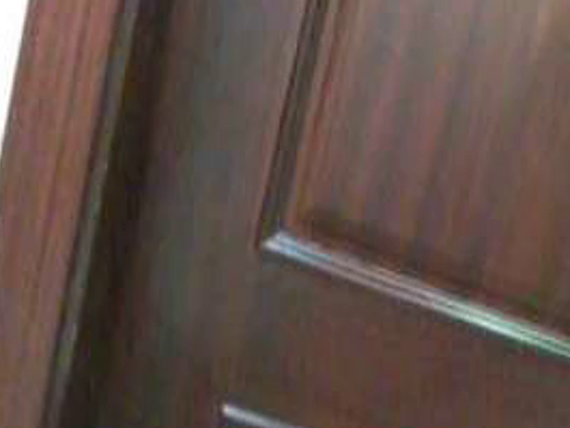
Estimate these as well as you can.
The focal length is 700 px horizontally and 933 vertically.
Question: What's the distance between pixel x=491, y=355 and pixel x=1, y=394 in m?
Answer: 0.416 metres

Question: How far off is pixel x=1, y=394 from whoever took this picture in m?
Answer: 0.587 metres

Question: How far from the camera would you say pixel x=287, y=22 is in m?
Answer: 0.668 metres

Question: Taking depth into account, what's the distance between pixel x=140, y=147 and pixel x=287, y=22 in m?
Answer: 0.154 metres

